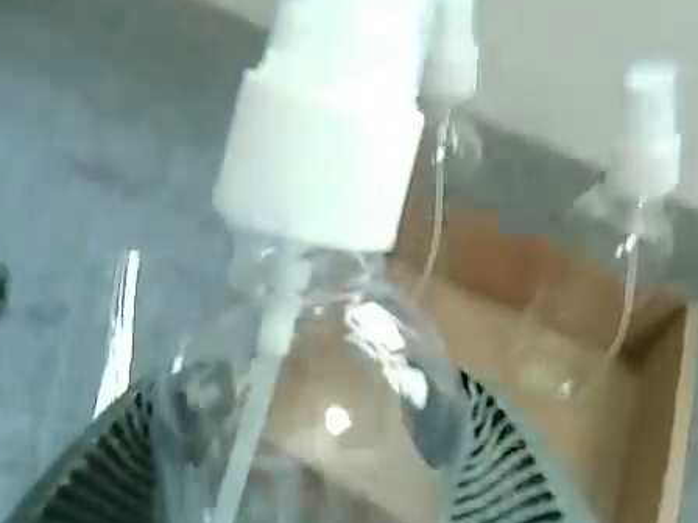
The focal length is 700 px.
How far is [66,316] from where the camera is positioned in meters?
0.307

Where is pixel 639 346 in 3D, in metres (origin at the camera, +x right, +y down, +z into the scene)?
(0.133, 0.039, 0.326)

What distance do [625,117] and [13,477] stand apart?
247mm

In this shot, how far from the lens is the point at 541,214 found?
0.407 metres

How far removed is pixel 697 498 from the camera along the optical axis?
0.939ft

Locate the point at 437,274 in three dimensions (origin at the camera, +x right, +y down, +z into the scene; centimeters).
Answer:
(4.3, 0.6, 34.0)

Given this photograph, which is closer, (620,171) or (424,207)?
(620,171)

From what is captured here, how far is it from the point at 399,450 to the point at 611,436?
0.238m

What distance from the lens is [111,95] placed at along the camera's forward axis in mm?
432

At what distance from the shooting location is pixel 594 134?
1.444ft

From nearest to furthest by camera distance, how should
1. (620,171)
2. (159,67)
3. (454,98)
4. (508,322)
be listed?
(620,171), (454,98), (508,322), (159,67)

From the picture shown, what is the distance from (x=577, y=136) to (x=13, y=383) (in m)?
0.348

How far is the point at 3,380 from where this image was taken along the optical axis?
0.922 feet

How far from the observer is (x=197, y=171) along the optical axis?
0.390m

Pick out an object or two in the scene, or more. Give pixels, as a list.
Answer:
- clear bottle (293, 436)

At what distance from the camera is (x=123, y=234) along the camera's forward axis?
347 mm

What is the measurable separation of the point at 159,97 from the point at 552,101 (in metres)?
0.248

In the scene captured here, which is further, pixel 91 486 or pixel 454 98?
pixel 454 98
